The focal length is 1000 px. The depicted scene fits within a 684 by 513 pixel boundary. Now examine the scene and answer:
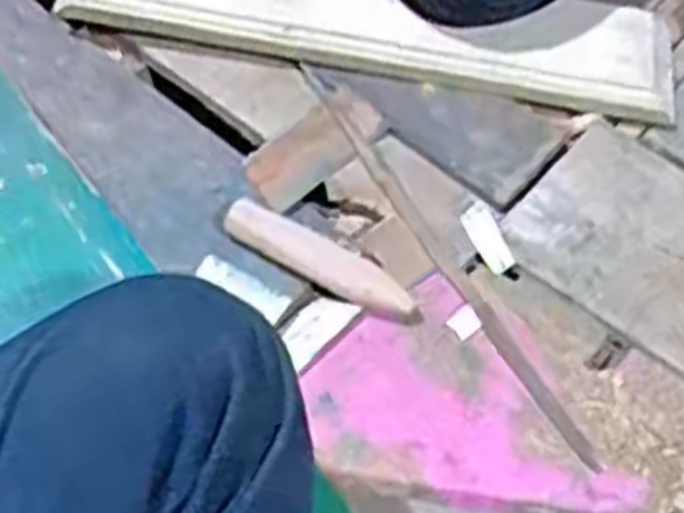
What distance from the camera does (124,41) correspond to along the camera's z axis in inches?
32.42

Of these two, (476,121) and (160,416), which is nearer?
(160,416)

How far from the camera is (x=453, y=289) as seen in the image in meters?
0.723

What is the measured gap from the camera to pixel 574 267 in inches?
28.58

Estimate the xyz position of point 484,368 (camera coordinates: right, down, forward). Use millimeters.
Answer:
(99, 77, 693)

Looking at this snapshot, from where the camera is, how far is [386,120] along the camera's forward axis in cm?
77.6

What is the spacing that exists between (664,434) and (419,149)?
0.895 feet

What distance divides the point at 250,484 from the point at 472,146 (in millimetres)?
440

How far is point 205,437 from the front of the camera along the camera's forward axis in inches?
14.83

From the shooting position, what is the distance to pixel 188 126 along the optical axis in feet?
2.518

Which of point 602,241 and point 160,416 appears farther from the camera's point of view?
point 602,241

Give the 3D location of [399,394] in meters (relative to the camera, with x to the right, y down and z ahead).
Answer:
(0.039, 0.094, 0.682)

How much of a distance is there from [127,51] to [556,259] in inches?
15.35

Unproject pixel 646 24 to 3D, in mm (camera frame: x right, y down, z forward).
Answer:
(253, -194, 840)

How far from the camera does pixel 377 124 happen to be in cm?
77.5

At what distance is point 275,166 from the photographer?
2.495ft

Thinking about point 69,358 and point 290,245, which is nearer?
point 69,358

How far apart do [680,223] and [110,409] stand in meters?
0.525

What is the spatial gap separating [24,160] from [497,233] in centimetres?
34.3

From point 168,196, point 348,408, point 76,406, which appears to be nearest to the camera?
point 76,406

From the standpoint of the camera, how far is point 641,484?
0.662m

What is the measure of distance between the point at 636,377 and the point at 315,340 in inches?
8.83

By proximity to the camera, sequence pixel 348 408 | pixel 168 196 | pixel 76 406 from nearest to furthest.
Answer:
pixel 76 406 → pixel 348 408 → pixel 168 196
